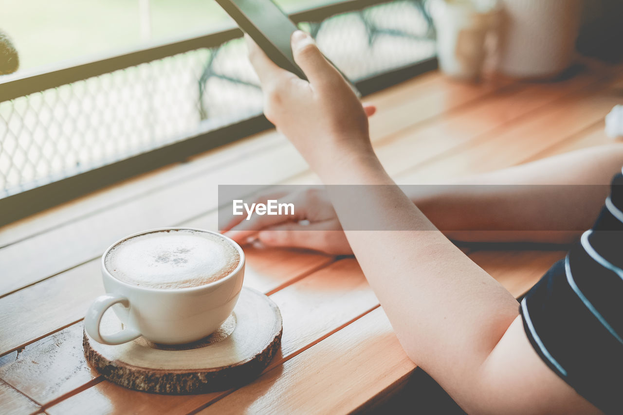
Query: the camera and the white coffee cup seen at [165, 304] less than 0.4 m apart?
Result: no
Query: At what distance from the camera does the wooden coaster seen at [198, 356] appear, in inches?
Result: ~26.4 in
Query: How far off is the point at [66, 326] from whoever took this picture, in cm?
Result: ~74.7 cm
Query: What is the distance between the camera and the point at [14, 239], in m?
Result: ~0.902 m
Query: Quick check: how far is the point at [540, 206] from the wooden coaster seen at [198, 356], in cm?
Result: ~40.0 cm
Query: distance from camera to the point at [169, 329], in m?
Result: ~0.658 m
